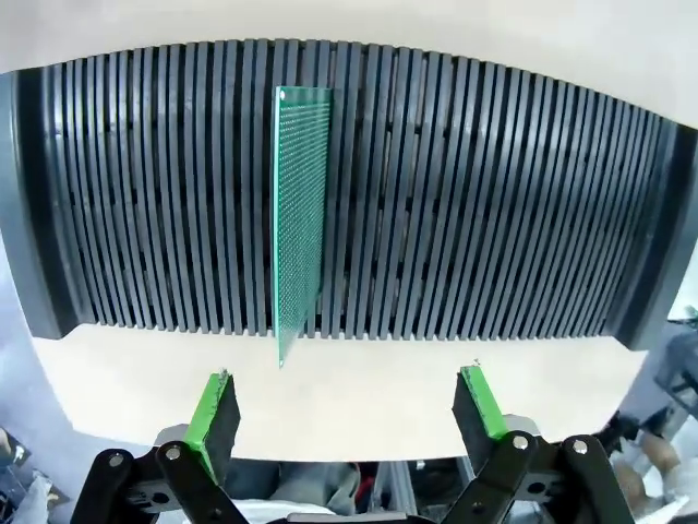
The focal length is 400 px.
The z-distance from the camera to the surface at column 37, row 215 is 0.182 meters.
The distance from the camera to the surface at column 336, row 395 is 0.292 meters.
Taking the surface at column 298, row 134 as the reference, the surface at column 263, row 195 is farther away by 0.058 meters.
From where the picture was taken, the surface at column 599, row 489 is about 0.070 meters away.
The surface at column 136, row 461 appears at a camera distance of 0.090 meters.
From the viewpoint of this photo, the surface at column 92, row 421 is 0.301 meters away.
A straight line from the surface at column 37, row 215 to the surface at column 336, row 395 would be 0.245 meters long.
